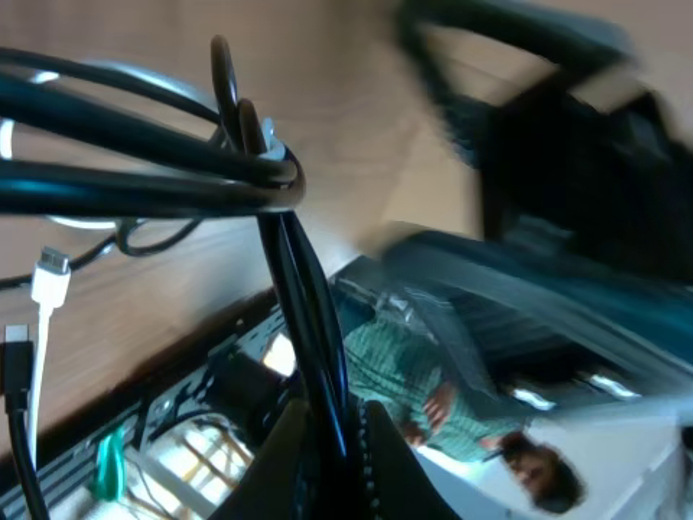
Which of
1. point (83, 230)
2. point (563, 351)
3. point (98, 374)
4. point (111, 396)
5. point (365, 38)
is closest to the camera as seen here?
point (563, 351)

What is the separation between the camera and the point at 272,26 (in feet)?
1.086

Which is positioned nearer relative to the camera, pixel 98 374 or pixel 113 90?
pixel 113 90

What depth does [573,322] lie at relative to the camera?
0.317 ft

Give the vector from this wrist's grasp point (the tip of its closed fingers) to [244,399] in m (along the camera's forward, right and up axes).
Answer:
(0.344, -0.093, -0.097)

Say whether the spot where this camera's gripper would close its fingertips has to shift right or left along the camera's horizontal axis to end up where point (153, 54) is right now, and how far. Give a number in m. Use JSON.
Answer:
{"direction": "left", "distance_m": 0.101}

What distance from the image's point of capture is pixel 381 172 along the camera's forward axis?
796mm

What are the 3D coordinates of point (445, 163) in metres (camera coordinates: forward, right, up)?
(0.892, 0.187, 0.182)

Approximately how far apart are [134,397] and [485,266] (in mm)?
367

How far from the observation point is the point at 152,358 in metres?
0.402

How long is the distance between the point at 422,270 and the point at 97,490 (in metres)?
0.401

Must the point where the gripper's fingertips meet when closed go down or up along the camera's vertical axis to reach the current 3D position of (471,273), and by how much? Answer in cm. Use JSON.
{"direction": "up", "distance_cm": 3.1}

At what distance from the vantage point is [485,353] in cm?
12.3

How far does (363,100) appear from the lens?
55.8 cm

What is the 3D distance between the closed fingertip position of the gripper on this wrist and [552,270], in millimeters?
54

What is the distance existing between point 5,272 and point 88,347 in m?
0.104

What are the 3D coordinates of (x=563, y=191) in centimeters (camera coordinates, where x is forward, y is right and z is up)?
(16.6, 7.6, 2.4)

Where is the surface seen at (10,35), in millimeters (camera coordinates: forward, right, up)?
(182, -133, 89)

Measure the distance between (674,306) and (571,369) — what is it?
2.7cm

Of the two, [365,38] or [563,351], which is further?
[365,38]

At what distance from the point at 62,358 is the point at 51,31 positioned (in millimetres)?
201

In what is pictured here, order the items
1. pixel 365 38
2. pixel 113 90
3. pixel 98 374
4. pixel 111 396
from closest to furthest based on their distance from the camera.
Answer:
pixel 113 90 → pixel 98 374 → pixel 111 396 → pixel 365 38

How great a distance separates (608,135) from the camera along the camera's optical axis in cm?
16.3

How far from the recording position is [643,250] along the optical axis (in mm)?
130

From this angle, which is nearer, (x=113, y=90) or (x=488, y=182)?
(x=488, y=182)

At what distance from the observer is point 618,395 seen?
108 millimetres
